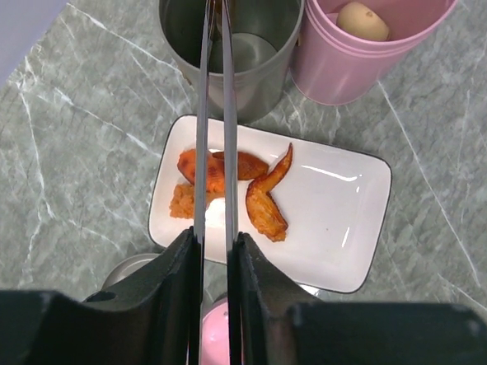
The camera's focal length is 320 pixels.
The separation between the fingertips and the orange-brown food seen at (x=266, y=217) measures 20.9cm.
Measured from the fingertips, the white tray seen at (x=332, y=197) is 25.2cm away.
